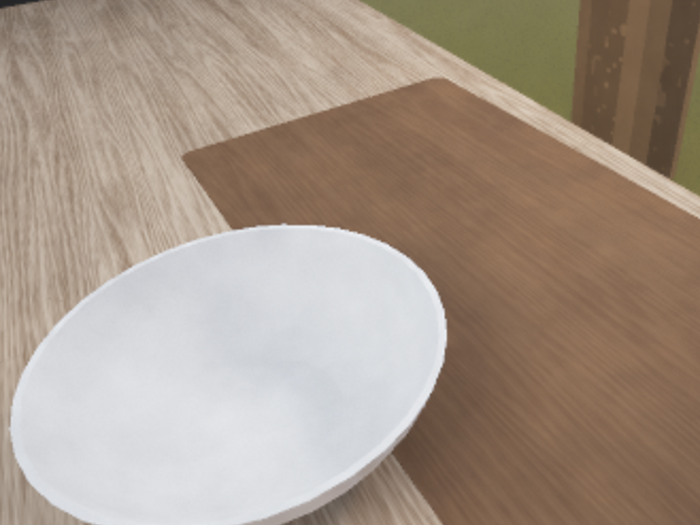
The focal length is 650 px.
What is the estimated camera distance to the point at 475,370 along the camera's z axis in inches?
11.56

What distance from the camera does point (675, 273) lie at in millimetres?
325

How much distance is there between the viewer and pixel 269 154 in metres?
0.497

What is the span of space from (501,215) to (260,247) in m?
0.152

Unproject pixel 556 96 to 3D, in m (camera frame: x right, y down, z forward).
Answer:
(0.792, -0.630, 2.404)

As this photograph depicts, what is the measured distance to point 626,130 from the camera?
1.924 meters

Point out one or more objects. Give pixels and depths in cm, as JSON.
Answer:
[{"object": "bowl", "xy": [230, 383], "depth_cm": 30.7}]

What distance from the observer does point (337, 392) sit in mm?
292

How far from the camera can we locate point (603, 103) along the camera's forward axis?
6.519 feet

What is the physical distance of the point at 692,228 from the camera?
0.353 meters

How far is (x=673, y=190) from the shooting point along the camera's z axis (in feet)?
1.272

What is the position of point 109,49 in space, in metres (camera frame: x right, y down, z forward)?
(-0.243, -0.220, 0.735)
